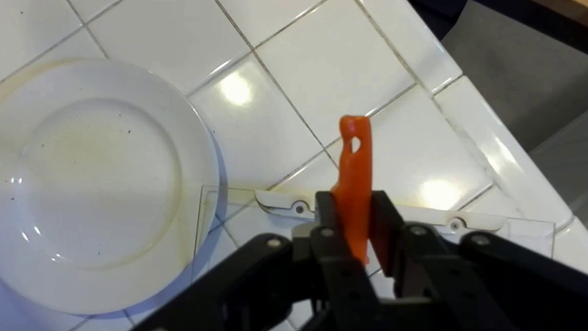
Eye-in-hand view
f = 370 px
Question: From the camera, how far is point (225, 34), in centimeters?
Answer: 34.4 cm, roughly.

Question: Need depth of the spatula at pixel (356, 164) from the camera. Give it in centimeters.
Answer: Its depth is about 16.0 cm.

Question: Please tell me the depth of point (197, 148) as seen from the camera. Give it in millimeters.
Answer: Roughly 315 mm from the viewpoint.

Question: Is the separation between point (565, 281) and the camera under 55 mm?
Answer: No

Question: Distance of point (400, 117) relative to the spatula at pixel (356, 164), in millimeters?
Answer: 193 mm or so.

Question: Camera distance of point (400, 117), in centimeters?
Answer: Roughly 33.6 cm from the viewpoint.

